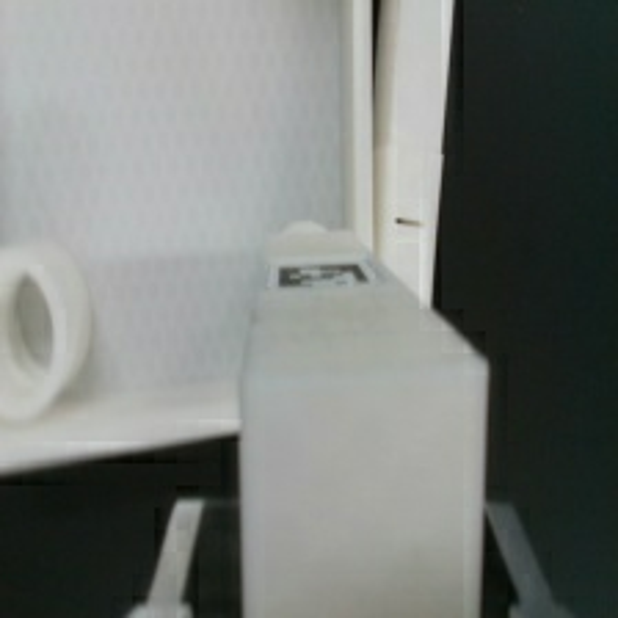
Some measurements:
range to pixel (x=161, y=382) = 18.3 centimetres.
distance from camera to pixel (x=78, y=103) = 17.2 centimetres.
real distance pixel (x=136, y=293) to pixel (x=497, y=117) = 16.1 centimetres.
